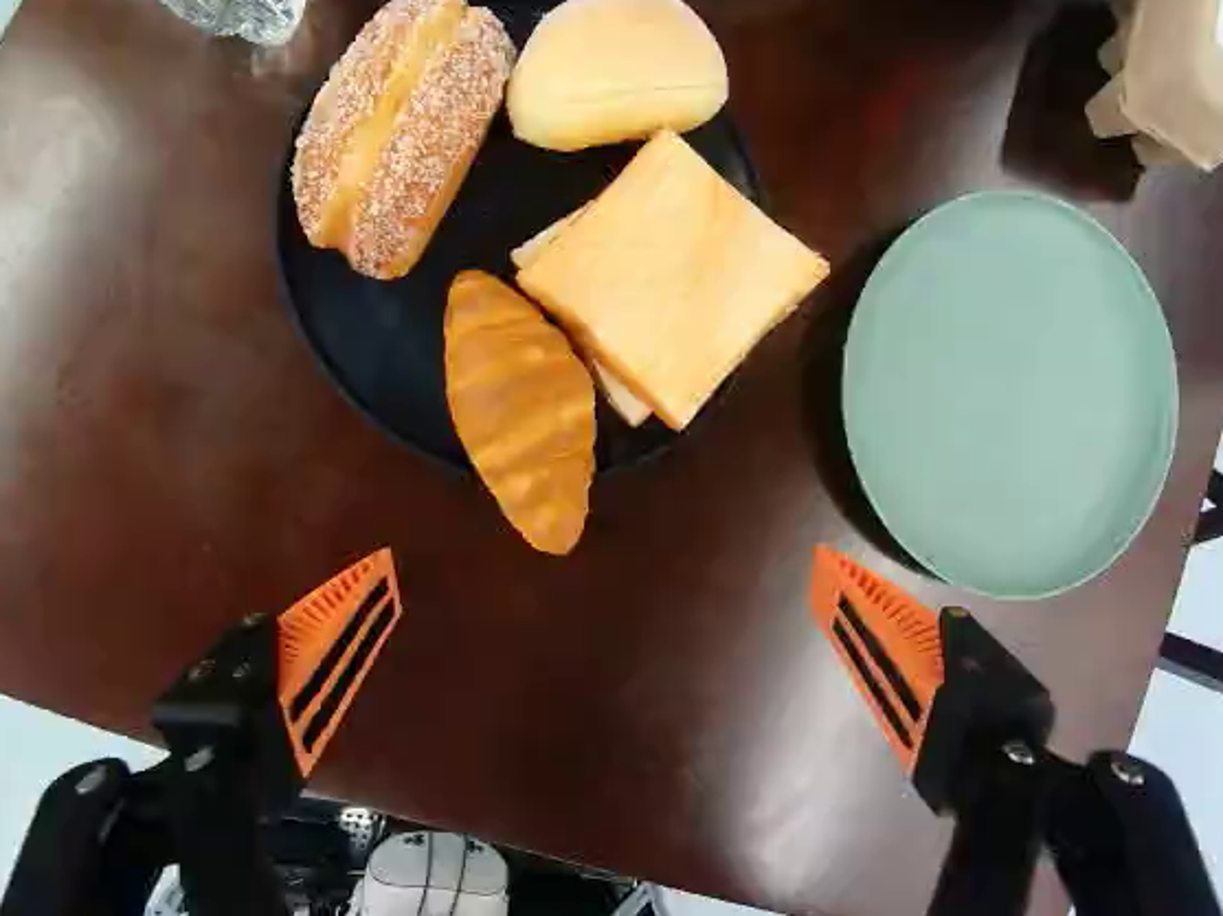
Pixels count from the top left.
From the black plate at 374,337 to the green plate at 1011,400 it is thirty-eight centimetres.
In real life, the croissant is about twelve centimetres long.
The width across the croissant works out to six centimetres.
